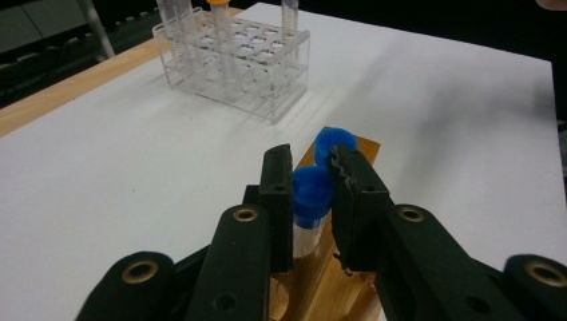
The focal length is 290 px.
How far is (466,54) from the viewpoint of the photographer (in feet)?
1.40

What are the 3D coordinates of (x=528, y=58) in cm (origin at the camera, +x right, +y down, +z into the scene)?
(35.7, -14.8, 41.6)

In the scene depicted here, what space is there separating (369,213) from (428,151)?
0.24 m

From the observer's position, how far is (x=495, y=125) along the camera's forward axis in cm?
31.1

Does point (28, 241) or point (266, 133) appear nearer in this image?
point (28, 241)

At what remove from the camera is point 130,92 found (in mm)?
359

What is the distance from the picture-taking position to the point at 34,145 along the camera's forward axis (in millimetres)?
292

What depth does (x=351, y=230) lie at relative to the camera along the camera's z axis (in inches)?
2.90

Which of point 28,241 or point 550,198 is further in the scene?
point 550,198

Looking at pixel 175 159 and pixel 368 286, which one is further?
pixel 175 159

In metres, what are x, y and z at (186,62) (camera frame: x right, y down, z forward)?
(-0.108, -0.111, 0.326)

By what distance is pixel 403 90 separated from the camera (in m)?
0.36

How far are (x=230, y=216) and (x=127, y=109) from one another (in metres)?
0.32

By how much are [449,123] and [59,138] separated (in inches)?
16.36

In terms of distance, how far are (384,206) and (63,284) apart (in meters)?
0.22

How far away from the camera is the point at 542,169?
0.27m

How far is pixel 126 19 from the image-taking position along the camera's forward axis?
208.8 cm

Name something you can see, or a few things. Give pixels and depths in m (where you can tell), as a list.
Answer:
- blue-capped tube [312, 193]: 0.090 m
- wooden rack [314, 284]
